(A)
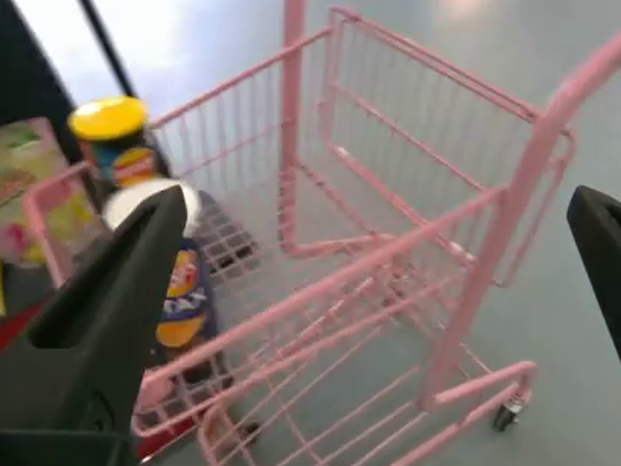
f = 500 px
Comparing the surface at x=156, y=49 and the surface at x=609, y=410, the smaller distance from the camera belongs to the surface at x=609, y=410.
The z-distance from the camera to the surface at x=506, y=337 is 44.7 inches.
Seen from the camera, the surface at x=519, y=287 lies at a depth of 47.1 inches.
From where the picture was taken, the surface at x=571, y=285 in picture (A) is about 46.8 inches away.
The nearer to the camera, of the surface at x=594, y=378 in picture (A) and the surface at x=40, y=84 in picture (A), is the surface at x=40, y=84 in picture (A).
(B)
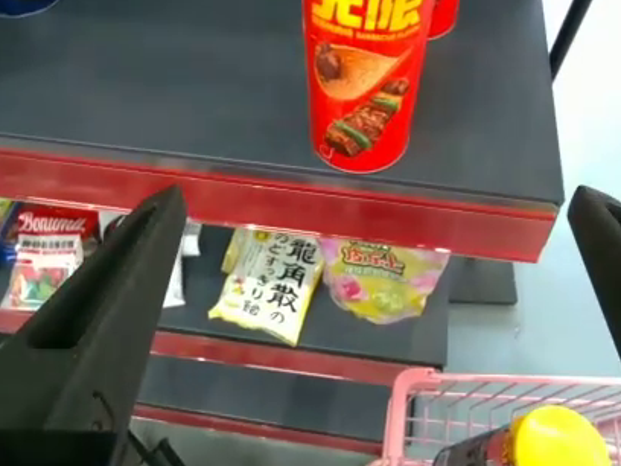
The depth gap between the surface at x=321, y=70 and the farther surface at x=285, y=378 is 31.3 inches.
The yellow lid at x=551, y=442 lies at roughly 13.5 inches from the camera.
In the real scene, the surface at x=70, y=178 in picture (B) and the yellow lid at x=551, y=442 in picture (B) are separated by 14.8 inches, point to point.
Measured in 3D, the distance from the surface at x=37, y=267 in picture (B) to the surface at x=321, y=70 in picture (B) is 25.9 inches.
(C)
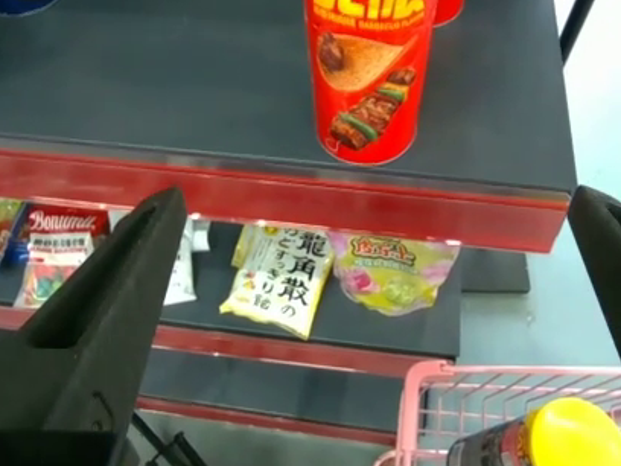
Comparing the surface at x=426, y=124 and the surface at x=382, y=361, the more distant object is the surface at x=382, y=361.
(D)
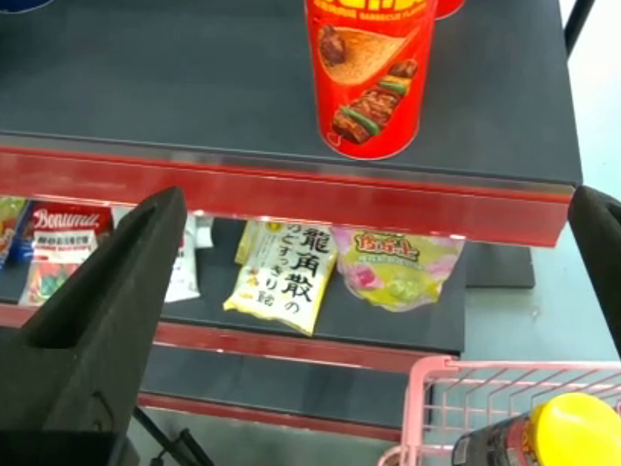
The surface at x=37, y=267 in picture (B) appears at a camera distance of 29.5 inches.
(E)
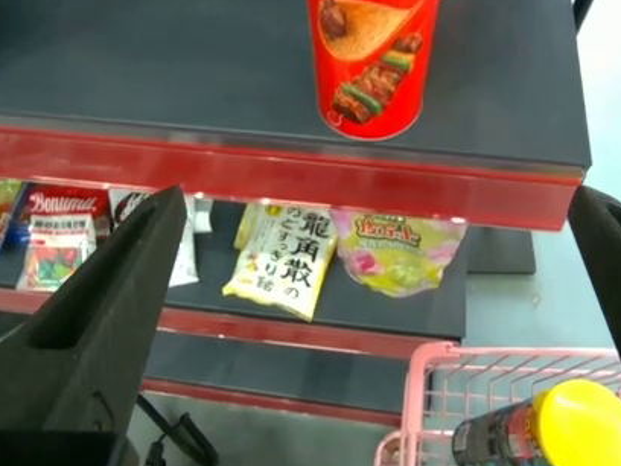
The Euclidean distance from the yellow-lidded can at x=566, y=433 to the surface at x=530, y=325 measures 35.6 inches.
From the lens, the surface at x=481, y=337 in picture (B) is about 47.2 inches away.
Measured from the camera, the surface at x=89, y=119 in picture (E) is 12.9 inches away.
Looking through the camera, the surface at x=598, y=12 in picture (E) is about 64.0 inches away.
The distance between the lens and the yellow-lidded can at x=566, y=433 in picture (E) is 12.8 inches.
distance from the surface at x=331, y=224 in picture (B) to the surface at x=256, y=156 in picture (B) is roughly 2.6 inches
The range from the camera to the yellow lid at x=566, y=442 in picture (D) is 13.0 inches.
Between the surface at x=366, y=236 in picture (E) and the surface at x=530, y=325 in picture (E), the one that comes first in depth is the surface at x=366, y=236 in picture (E).
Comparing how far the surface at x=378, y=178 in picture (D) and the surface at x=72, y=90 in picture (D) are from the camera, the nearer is the surface at x=378, y=178 in picture (D).
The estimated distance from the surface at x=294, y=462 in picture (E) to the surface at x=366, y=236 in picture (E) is 26.3 inches.
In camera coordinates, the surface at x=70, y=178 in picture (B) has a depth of 13.8 inches.
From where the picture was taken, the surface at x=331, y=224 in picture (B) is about 13.0 inches away.
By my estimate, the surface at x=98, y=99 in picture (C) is 14.3 inches from the camera.
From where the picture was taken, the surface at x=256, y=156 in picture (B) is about 13.0 inches away.
